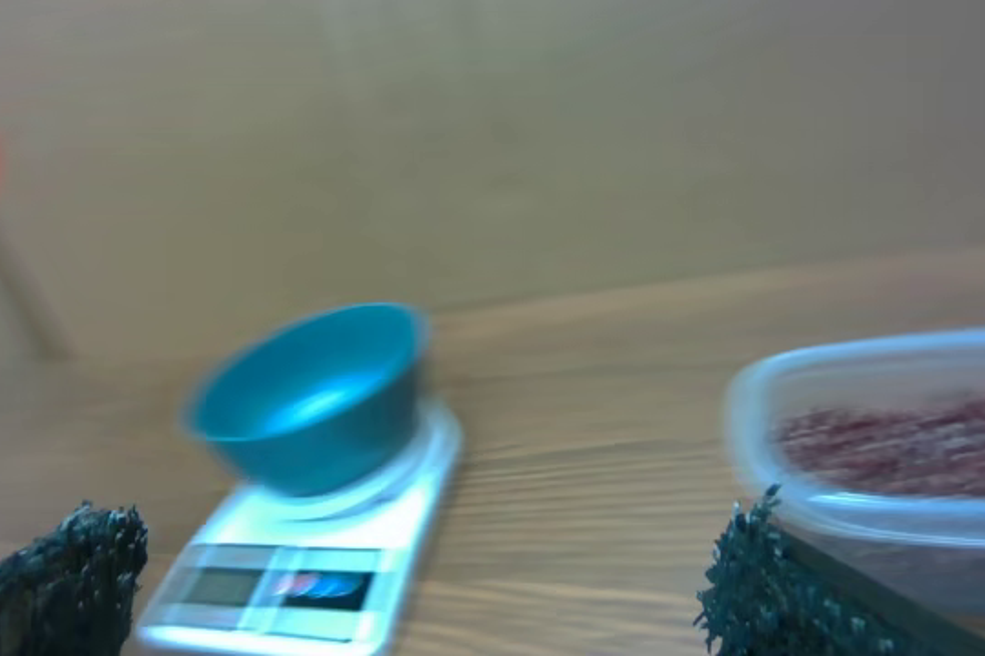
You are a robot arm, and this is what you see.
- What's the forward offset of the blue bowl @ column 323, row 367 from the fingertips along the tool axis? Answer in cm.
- Roughly 35.0 cm ahead of the tips.
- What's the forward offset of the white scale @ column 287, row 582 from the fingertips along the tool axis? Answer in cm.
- Roughly 17.8 cm ahead of the tips.
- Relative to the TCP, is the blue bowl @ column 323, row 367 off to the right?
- No.
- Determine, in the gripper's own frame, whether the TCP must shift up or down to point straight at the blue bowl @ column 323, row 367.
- You'd move down.
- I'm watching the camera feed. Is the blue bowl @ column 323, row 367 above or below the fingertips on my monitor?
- The blue bowl @ column 323, row 367 appears above the fingertips in the picture.
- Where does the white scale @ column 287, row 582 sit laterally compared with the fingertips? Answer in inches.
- Around 3.4 in to the left.
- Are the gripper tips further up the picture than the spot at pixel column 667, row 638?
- Yes.
